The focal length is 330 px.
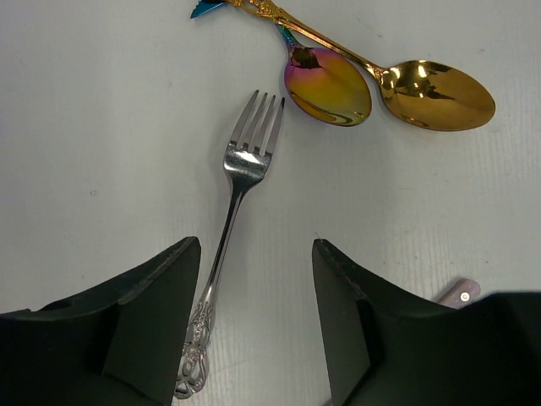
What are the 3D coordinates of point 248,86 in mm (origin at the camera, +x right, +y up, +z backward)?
(-12, 78, -213)

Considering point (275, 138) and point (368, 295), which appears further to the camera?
point (275, 138)

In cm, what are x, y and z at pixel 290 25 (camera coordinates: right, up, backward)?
(1.5, 11.7, -21.1)

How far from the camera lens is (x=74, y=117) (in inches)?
8.23

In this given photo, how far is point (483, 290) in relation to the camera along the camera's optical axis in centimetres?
21.4

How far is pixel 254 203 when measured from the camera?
0.211 m

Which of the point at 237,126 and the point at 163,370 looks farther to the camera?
the point at 237,126

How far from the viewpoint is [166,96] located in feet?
0.692

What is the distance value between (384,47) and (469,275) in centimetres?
15.9

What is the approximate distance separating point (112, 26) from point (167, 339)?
0.203 meters

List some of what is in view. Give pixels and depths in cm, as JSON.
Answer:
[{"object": "worktop", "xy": [102, 127], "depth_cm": 20.9}, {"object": "silver fork", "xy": [246, 161], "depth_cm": 19.6}, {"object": "gold spoon", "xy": [439, 94], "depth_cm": 19.3}]

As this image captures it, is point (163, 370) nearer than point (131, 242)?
Yes

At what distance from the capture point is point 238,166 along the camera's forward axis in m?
0.194

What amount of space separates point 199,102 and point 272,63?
54mm

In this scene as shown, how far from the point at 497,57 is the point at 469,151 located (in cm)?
6.7

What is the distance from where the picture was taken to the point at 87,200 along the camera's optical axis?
0.683 feet

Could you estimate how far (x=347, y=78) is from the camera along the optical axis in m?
0.189

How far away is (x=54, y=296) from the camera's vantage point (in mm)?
206
